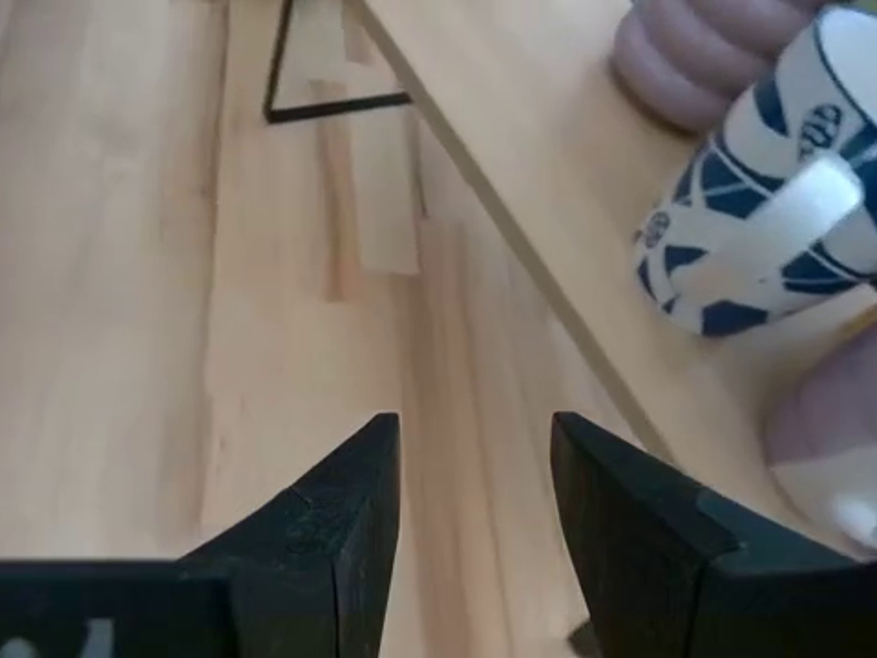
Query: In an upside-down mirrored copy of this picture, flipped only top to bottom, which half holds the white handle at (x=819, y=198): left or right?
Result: right
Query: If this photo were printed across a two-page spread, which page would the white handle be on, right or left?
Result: right
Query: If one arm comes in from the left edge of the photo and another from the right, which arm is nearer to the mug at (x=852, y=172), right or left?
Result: right
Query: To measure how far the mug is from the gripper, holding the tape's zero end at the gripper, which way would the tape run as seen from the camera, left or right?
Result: right
